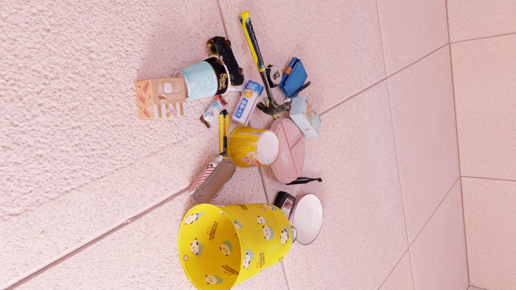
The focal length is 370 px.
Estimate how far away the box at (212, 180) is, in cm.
103.7
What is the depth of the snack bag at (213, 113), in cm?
105.6
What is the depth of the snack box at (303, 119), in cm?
132.0
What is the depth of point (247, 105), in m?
1.092
